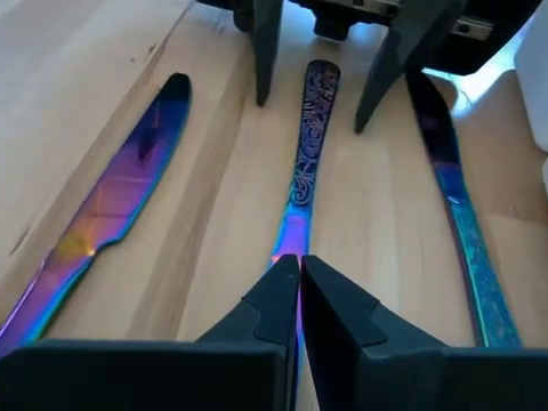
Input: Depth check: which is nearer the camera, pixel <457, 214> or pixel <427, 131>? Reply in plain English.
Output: It's pixel <457, 214>.
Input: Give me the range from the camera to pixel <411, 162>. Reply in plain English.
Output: It's about 174 mm away.
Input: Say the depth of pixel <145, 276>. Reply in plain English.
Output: Approximately 117 mm.
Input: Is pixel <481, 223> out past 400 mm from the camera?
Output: No
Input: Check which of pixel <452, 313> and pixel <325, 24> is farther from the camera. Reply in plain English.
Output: Pixel <325, 24> is farther.
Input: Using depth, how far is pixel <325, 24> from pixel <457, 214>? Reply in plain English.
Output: Best guess: 130 mm.
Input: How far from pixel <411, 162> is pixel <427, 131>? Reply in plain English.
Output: About 25 mm apart.
